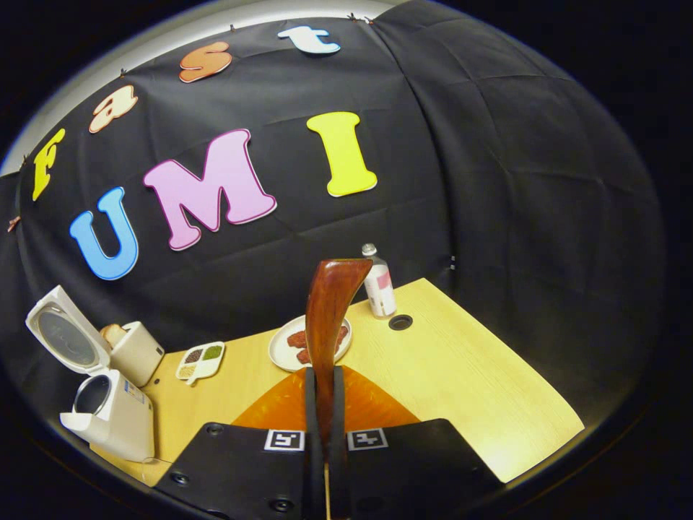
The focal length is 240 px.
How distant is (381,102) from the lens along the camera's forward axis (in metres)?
0.62

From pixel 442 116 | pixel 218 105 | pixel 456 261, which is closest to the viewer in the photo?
pixel 218 105

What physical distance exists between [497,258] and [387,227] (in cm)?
40.6

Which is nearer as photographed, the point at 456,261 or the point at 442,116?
the point at 442,116

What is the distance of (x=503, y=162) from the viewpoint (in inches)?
20.05

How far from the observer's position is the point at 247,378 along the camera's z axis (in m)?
0.42

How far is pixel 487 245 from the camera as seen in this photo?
0.68 m

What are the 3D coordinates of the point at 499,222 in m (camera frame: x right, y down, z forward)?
(0.494, -0.136, 0.615)

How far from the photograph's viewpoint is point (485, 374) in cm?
28.6

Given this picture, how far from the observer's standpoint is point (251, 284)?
2.174ft

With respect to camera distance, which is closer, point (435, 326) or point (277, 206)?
point (435, 326)

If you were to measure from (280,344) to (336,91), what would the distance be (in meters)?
0.89

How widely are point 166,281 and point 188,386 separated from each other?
38.4 cm

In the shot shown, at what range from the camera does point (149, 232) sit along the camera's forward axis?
0.51 m

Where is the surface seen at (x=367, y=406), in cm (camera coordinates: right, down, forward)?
(1.2, 7.7, 8.7)

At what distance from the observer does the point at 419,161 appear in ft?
2.36

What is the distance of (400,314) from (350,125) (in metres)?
0.64

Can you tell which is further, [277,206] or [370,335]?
[277,206]

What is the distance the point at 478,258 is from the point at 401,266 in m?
0.29

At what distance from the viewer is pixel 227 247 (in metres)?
0.61

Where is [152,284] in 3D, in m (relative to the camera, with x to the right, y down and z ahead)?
(-0.628, 0.086, 0.554)

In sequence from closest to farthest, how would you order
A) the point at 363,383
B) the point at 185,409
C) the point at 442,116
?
the point at 363,383
the point at 185,409
the point at 442,116

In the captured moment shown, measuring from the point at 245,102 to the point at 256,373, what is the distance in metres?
0.86
